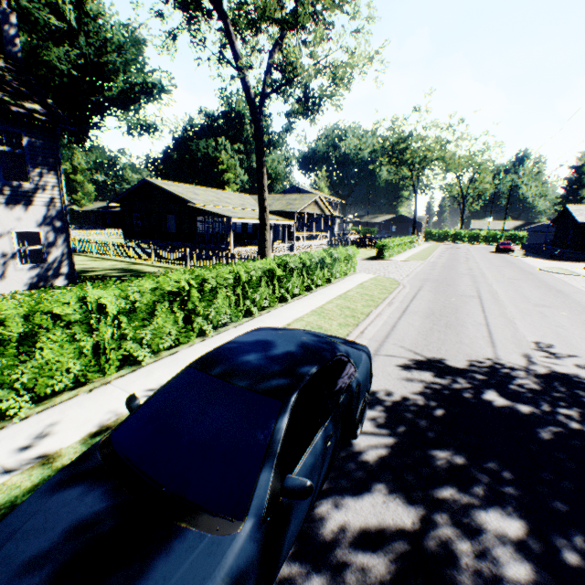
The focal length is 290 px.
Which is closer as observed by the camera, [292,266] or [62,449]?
[62,449]

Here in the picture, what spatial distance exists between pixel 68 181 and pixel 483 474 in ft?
298

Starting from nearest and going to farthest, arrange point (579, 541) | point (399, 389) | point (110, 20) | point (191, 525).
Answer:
point (191, 525)
point (579, 541)
point (399, 389)
point (110, 20)

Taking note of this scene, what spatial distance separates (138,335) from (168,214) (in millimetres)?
23923

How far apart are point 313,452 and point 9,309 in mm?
4749

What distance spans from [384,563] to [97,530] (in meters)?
2.55

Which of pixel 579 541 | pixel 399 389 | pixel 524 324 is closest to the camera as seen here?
pixel 579 541

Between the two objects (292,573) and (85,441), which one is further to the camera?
(85,441)

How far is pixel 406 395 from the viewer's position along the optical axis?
564 cm

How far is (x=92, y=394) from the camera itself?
16.9ft

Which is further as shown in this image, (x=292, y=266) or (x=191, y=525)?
(x=292, y=266)

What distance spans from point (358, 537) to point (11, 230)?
15639 millimetres

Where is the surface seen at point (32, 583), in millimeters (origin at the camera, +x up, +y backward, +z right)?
(-1761, -1770, -1573)

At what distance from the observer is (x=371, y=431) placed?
4.61 m

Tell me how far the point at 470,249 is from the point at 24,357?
5681cm

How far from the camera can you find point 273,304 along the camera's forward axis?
35.1 feet

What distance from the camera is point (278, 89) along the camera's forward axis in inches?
611

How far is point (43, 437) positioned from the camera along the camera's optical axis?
4121 mm

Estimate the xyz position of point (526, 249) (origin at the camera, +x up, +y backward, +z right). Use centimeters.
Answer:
(667, -4591, 3680)

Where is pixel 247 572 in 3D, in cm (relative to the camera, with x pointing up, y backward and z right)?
(-183, -192, -30)

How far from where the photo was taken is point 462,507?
3395mm

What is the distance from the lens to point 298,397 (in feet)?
9.41

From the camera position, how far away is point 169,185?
27812 millimetres
